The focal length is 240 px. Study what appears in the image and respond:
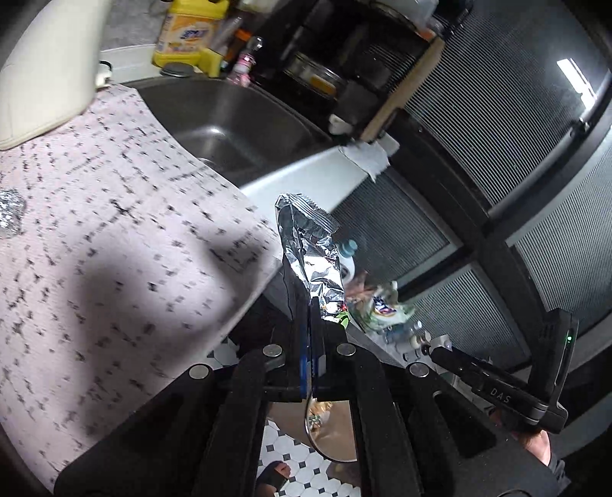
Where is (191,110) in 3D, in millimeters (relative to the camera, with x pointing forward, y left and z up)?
(439, 267, 314)

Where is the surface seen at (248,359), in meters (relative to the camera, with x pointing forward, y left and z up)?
(0.075, 0.020, -0.041)

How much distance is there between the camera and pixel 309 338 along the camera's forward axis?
94 millimetres

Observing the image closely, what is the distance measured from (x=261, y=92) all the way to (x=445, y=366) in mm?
626

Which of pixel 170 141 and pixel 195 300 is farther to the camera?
pixel 170 141

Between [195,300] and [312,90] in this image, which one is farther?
[312,90]

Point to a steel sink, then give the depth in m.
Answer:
(230, 122), 0.520 m

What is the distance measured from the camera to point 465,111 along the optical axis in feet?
1.63

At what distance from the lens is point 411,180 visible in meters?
0.66

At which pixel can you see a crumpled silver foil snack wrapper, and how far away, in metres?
(310, 252), 0.139 metres

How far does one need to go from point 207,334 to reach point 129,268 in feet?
0.28

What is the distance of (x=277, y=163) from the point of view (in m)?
0.33

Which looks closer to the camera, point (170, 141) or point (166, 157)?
point (166, 157)

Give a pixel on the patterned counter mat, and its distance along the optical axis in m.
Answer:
(115, 268), 0.145 m

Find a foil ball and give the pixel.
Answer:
(10, 208)

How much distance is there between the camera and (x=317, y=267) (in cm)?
13.8

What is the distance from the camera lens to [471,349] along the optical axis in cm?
85.0

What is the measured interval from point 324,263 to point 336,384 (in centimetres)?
8.0

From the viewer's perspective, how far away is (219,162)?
0.52 meters

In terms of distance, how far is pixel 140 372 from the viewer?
117mm

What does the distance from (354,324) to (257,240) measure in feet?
2.78
